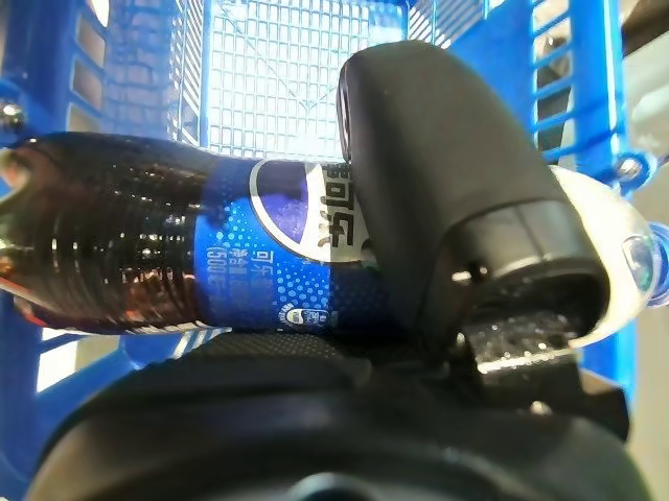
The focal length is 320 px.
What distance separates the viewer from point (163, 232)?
80 millimetres

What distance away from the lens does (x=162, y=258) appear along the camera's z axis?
80mm

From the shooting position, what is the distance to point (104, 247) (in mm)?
79

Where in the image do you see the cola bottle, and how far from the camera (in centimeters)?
(125, 252), 7.9 centimeters

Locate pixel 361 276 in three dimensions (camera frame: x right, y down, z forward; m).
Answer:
(0.008, 0.008, 0.081)

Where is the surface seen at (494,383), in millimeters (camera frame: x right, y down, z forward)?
(28, 23, 53)

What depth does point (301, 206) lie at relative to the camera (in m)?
0.081

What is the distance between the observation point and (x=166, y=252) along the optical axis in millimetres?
80

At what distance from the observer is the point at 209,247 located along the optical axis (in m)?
0.080

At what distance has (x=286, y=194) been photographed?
81 mm

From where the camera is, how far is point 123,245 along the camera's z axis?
7.9 cm
